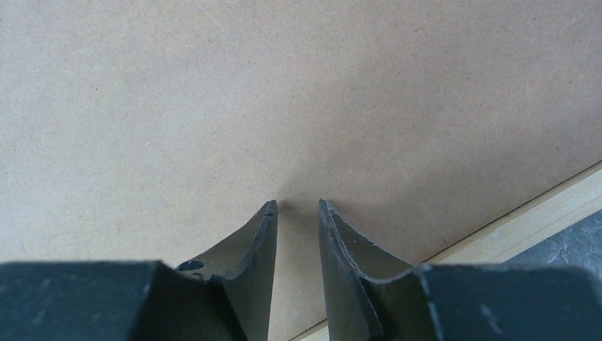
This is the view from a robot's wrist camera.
Can you tell me which is farther away, the point at column 101, row 166 or the point at column 533, row 128? Return JSON.
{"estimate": "point at column 101, row 166"}

camera to the point at column 226, row 109 distance pls
Report lengths in millimetres. No need to be exact. Return JSON.
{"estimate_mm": 154}

camera to the point at column 387, row 14 distance pls
Report lengths in millimetres. No need to be exact. Return JSON.
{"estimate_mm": 138}

What's the range from the camera to the point at column 85, row 25? Report lengths in millimetres. No need to be exact. Return JSON.
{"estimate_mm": 159}

Tell me how far it is between the point at column 175, row 248 and the point at column 101, row 166. Report lengths in millimetres. No need to be exact. Return JSON.
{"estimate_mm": 61}

Check whether the distance from the camera to the point at column 175, row 248 is below 410 millimetres. Return JSON.
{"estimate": true}

i need the depth for the point at column 334, row 140
Report lengths in millimetres. No need to be exact. Return JSON.
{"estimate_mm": 148}

Length of the straight line joining the point at column 226, row 109 and the point at column 533, row 128? Report lengths in millimetres. No need to be exact. Return JSON.
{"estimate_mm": 142}

